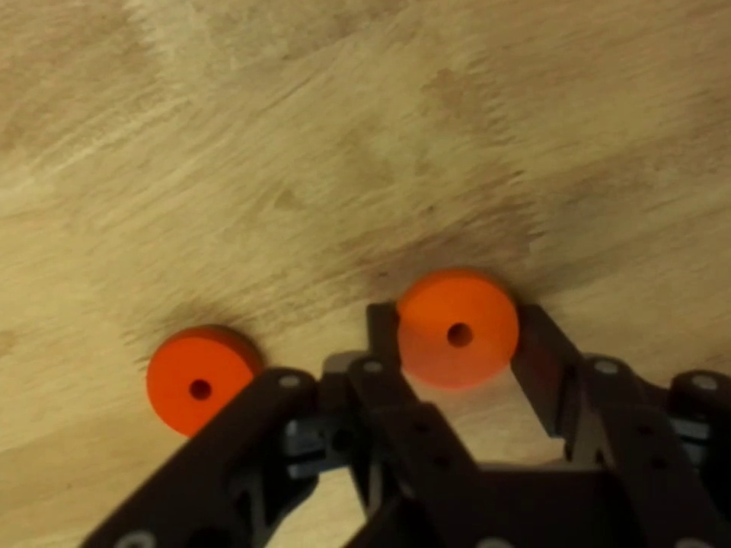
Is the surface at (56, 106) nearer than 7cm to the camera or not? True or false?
false
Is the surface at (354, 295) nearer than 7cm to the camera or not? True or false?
false
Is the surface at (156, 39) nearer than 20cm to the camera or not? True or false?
true
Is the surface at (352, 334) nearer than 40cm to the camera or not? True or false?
true
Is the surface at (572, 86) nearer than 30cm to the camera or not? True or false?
true
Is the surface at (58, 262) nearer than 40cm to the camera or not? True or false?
true
